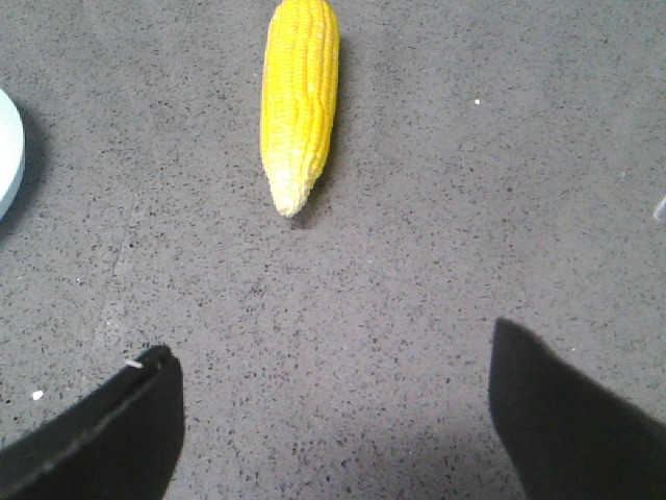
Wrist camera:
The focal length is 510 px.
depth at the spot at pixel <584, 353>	10 in
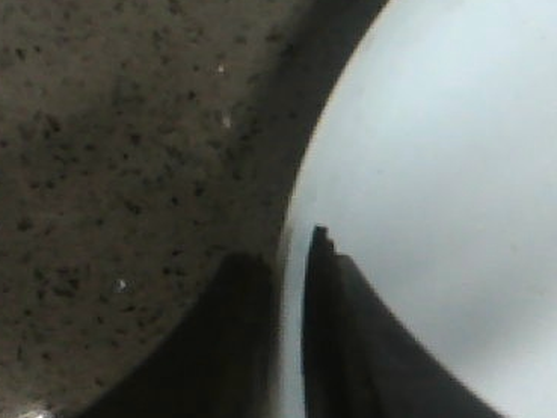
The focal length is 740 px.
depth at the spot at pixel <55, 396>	6 in
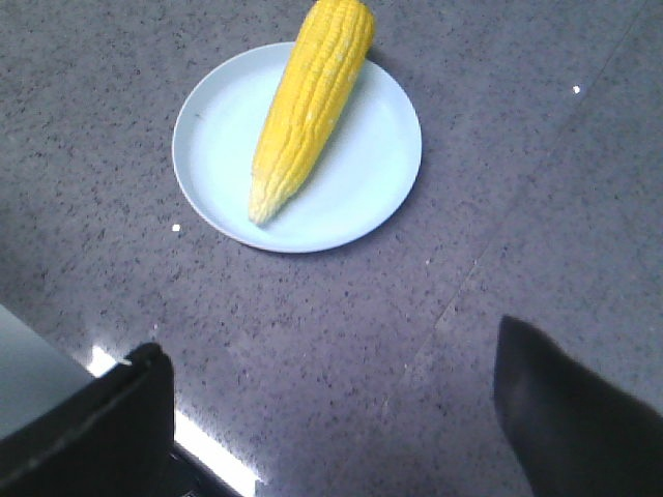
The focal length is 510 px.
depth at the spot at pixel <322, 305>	14 in
